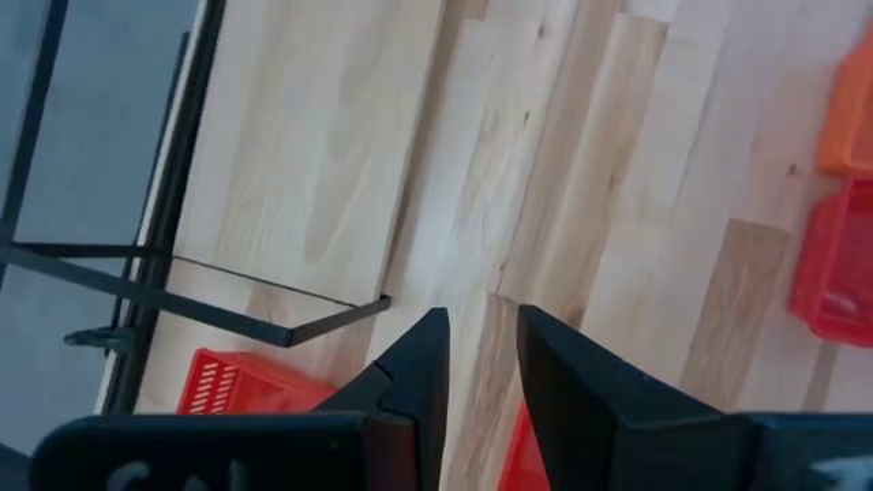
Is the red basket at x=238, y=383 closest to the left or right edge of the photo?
Left.
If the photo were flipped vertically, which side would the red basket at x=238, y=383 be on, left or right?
Left.
